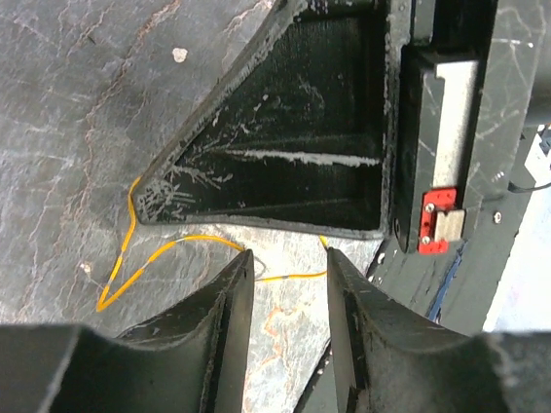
Check which of the spot at x=286, y=182 and the spot at x=40, y=11 is farther from the camera. Reply in plain English. Measured from the camera, the farther of the spot at x=286, y=182 and the spot at x=40, y=11 is the spot at x=40, y=11.
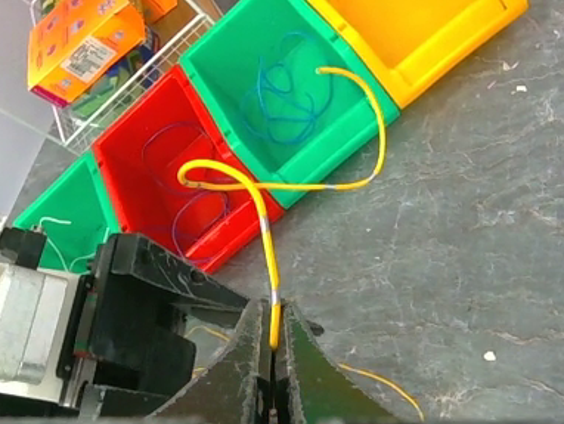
Check which of the spot at x=464, y=61 and the spot at x=344, y=415 is farther from the camera. Reply in plain English. Measured from the camera, the farther of the spot at x=464, y=61 and the spot at x=344, y=415 is the spot at x=464, y=61.
